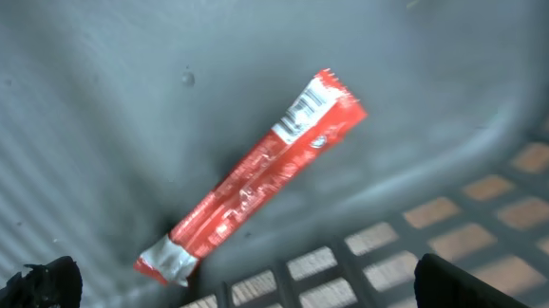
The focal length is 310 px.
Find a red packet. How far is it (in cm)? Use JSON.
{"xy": [325, 112], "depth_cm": 15.6}
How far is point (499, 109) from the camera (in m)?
0.18
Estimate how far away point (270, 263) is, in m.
0.19
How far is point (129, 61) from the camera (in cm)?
14.3
